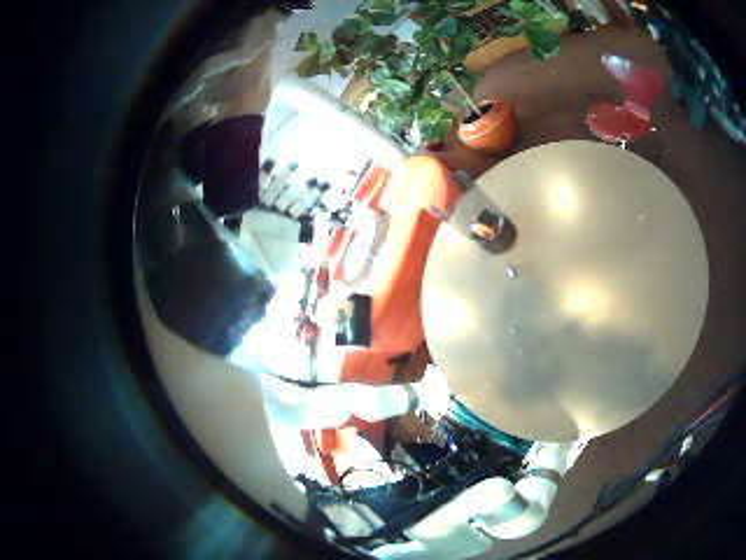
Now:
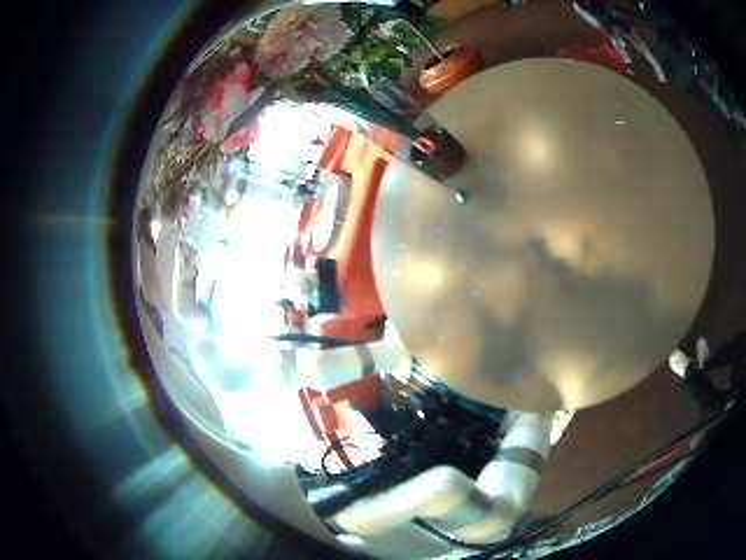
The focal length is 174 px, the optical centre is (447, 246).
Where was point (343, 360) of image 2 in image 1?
[392, 396]
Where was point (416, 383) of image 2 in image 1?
[448, 420]
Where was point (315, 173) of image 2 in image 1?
[349, 203]
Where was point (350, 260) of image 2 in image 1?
[385, 298]
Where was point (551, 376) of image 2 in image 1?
[569, 413]
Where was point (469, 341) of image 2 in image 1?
[508, 387]
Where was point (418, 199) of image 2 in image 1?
[469, 265]
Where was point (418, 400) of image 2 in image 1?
[447, 435]
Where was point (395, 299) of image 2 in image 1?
[442, 348]
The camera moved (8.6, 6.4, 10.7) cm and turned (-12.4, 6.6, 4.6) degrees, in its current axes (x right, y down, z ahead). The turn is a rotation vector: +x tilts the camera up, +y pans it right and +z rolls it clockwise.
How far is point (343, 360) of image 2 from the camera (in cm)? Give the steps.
In image 1: (392, 396)
Lens distortion: too large to triangulate
Depth by eye ≈ 34.0 cm
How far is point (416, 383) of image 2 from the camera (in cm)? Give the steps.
In image 1: (448, 420)
Lens distortion: too large to triangulate
Depth by eye ≈ 46.7 cm
